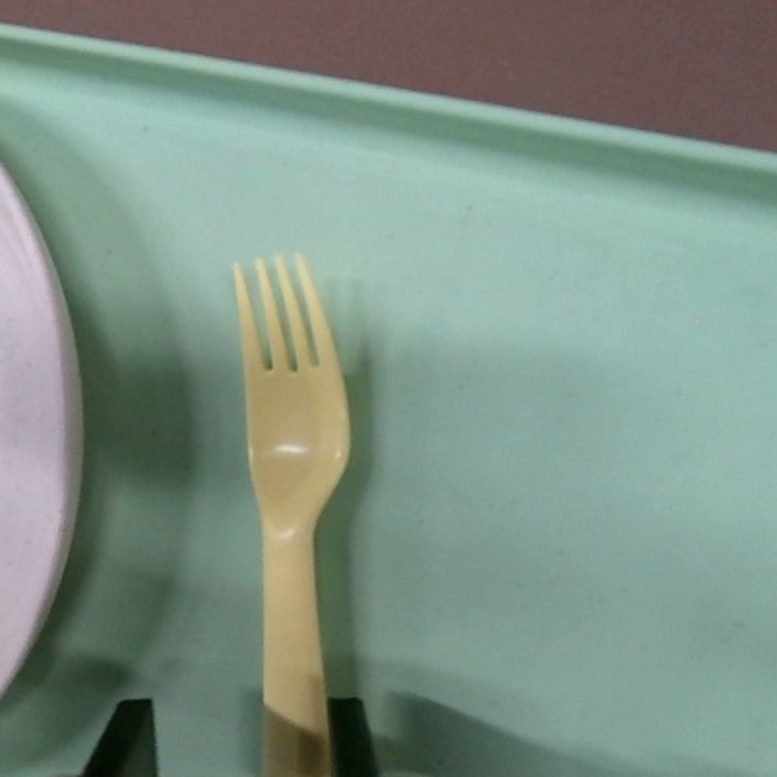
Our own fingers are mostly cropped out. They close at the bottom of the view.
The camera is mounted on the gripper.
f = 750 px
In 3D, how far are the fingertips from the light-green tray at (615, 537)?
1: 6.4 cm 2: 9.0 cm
2
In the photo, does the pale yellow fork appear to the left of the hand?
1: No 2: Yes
1
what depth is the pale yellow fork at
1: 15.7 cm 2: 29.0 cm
1
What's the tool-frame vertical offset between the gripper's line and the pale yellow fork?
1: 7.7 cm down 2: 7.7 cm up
2
